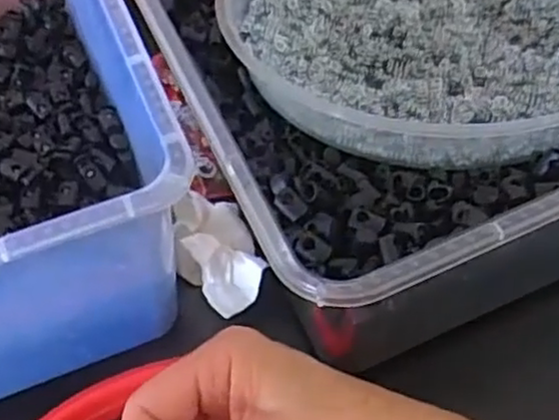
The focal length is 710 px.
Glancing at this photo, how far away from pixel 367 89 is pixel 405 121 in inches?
1.14

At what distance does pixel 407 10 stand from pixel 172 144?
209 mm

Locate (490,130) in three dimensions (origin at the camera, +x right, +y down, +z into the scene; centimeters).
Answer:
(9.9, -3.7, 33.6)

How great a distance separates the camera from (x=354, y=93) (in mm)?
359

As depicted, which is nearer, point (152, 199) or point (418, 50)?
point (152, 199)

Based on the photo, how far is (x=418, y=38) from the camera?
1.330 ft

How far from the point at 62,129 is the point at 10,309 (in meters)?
0.13

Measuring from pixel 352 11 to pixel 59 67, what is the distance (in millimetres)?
181

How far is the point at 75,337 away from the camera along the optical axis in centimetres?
33.9

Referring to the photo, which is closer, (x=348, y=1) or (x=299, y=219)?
(x=299, y=219)

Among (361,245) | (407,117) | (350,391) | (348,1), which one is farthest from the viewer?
(348,1)

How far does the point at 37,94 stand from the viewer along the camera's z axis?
1.403ft

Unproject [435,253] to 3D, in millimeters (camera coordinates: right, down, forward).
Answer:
(52, 14, 234)

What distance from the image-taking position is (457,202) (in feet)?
0.99

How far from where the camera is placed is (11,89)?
434mm

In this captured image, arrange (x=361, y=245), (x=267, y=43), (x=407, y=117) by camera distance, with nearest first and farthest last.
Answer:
1. (x=361, y=245)
2. (x=407, y=117)
3. (x=267, y=43)

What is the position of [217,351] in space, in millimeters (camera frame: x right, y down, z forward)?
(-23, 54, 266)

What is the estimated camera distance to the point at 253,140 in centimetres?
36.6

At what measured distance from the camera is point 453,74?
378mm

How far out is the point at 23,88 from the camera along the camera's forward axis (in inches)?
17.05

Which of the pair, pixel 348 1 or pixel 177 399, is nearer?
pixel 177 399

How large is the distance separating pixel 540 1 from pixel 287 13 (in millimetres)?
151
